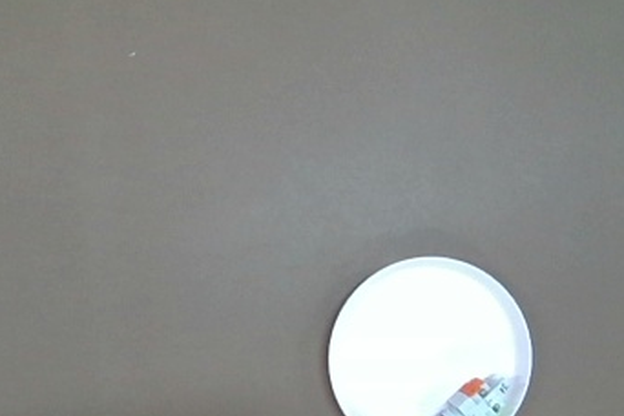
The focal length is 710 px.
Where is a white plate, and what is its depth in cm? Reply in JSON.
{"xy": [427, 325], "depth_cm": 65.0}
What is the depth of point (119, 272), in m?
0.655
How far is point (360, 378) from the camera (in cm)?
65.2
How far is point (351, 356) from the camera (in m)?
0.651
